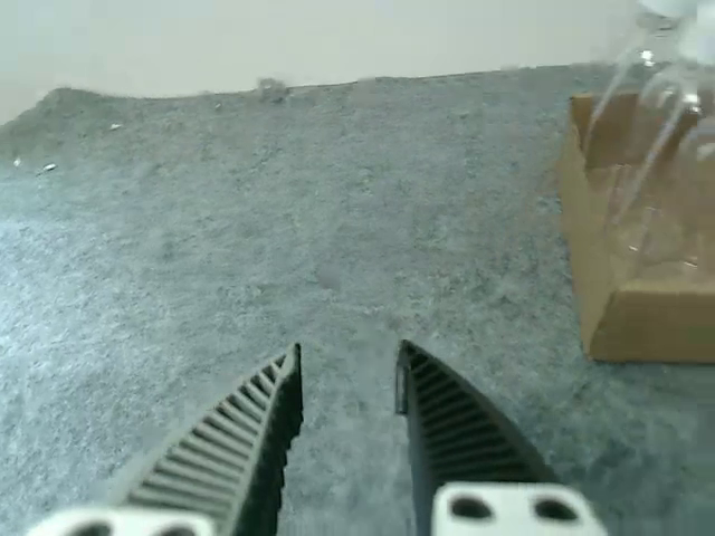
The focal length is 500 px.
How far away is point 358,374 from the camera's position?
24.8cm

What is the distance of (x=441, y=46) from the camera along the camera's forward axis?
46.0 centimetres

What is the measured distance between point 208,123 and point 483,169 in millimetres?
252

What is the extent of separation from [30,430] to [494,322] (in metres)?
0.24

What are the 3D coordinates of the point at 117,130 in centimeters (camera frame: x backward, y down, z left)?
(-46.7, -13.0, 22.0)

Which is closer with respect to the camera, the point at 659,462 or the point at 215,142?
the point at 659,462

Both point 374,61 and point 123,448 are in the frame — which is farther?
point 374,61

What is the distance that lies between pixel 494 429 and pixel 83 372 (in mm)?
256

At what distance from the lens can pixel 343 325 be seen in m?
0.27

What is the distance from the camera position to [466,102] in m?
0.42

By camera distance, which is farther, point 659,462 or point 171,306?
point 171,306

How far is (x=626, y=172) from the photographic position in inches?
12.28

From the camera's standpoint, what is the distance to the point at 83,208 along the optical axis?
38.7cm

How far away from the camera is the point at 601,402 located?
215 millimetres

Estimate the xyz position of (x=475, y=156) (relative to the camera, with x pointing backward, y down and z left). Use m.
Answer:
(-0.352, -0.079, -0.083)

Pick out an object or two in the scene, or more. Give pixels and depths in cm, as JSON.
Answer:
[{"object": "box", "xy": [626, 303], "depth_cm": 20.5}]

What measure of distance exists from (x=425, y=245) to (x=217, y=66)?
35.7 cm

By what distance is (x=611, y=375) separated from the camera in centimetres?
22.2
